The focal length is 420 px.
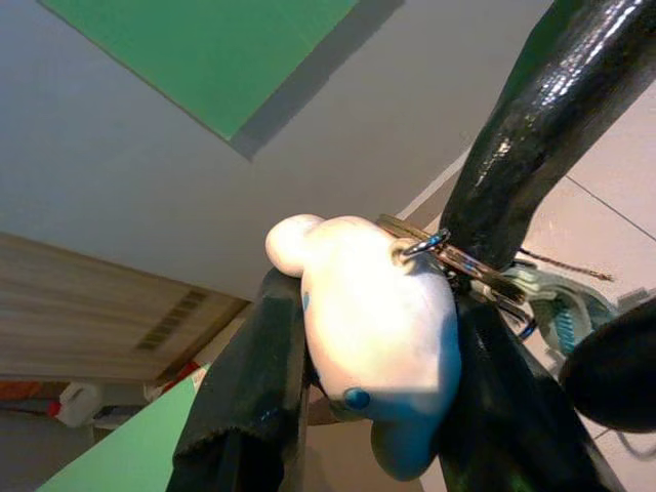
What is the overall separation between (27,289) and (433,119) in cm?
84.9

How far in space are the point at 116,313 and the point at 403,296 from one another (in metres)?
1.030

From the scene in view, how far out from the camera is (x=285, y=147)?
67.7 centimetres

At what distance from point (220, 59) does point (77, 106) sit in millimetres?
178

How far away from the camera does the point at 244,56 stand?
522mm

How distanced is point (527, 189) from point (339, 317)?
0.037 metres

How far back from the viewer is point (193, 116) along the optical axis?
0.558 m

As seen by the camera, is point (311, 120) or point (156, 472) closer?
point (156, 472)

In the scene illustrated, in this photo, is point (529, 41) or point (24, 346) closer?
point (529, 41)

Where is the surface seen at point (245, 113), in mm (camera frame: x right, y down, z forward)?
(-120, -190, 579)

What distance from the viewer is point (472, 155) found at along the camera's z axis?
0.071m

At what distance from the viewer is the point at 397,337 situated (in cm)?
6.2

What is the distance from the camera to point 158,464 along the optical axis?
52.5 cm

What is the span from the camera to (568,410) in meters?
0.062

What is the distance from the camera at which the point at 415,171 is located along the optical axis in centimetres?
88.0

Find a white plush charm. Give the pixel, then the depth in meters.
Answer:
(373,327), 0.063 meters

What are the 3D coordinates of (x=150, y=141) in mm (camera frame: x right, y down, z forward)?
(-246, -146, 562)

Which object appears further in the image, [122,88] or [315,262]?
[122,88]
